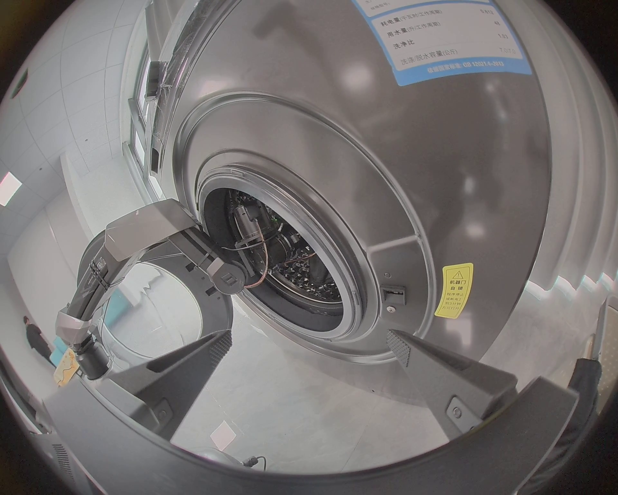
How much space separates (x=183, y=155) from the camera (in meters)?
0.188

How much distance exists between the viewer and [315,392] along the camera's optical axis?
1.414 feet

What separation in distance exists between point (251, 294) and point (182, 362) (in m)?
0.341

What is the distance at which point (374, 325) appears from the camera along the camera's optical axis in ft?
0.565

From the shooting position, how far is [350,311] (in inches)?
6.99

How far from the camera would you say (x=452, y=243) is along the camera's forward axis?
0.075 m

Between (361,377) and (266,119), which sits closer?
(266,119)

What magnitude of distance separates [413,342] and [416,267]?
50 millimetres

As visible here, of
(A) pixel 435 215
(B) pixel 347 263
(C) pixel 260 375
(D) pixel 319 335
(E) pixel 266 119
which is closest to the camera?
(A) pixel 435 215

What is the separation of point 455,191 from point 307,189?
9.3 cm

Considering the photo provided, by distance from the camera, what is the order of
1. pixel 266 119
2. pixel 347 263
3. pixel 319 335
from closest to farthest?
pixel 266 119
pixel 347 263
pixel 319 335

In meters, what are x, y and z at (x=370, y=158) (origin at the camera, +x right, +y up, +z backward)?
(0.032, 0.046, -0.078)

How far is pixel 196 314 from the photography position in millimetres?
345

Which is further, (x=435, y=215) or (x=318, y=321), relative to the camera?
(x=318, y=321)

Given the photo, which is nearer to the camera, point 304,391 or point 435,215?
point 435,215

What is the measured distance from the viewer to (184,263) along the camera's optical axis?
32.2 cm

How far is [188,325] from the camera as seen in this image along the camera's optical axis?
0.330 metres

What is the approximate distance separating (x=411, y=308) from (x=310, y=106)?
16.3 cm

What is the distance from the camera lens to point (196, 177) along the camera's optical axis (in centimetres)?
20.7

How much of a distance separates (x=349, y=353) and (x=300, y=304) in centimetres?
15.3

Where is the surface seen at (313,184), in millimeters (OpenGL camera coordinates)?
(3, 44, -114)

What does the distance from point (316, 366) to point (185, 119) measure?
2.128 feet

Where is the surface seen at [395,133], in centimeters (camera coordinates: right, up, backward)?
(4.0, 5.3, -6.3)
